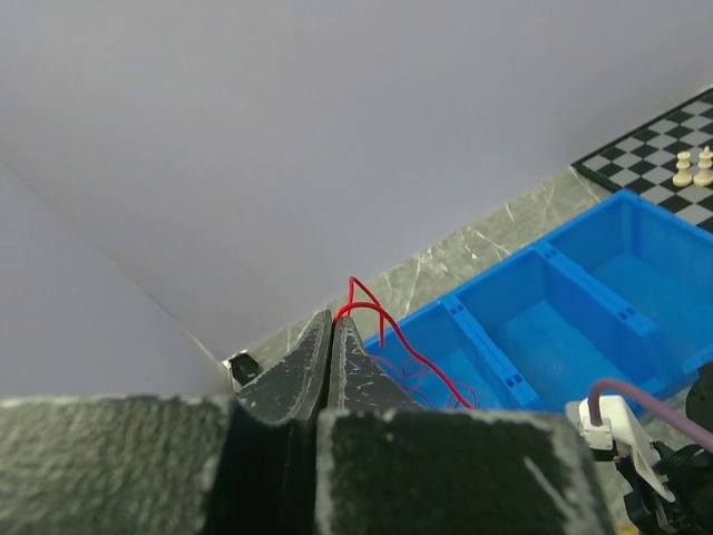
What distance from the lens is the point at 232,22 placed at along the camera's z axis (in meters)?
0.595

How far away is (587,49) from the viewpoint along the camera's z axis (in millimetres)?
755

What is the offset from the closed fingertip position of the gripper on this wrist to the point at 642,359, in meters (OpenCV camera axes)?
(0.338, 0.085, 0.350)

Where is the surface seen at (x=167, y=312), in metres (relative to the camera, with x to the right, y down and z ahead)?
(-0.352, 0.080, 0.818)

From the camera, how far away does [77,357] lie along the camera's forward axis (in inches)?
20.80

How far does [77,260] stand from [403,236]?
1.836 ft

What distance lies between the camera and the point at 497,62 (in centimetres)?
72.6

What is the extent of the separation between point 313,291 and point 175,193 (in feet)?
1.053

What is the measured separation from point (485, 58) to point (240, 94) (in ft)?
1.319

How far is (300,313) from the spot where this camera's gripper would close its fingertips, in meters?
0.765

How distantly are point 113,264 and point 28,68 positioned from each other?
305 millimetres

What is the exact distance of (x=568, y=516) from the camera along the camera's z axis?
0.096 ft

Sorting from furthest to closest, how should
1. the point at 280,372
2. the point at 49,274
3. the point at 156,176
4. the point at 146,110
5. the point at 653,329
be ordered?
the point at 156,176 → the point at 146,110 → the point at 49,274 → the point at 653,329 → the point at 280,372

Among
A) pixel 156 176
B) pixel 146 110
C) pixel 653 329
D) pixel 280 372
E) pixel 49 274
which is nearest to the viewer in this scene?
pixel 280 372

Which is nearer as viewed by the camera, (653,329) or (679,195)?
(653,329)

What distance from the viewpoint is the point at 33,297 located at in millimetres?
518

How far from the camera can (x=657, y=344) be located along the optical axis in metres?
0.476

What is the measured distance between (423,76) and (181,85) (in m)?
0.375

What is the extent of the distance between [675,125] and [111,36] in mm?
952

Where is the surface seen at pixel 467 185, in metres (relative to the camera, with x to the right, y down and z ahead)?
(0.217, -0.164, 0.843)

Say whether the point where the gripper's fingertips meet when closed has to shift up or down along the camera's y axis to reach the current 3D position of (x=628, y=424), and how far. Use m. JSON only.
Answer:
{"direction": "down", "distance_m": 0.097}

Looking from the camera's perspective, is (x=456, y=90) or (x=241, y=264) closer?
(x=456, y=90)

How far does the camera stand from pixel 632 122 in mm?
861

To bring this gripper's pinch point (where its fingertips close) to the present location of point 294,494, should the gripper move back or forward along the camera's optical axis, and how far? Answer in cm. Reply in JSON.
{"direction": "back", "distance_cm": 8.8}

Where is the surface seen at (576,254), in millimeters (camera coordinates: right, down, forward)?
(335, -24, 655)

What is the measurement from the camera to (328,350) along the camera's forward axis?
108 millimetres

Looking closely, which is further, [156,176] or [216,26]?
[156,176]
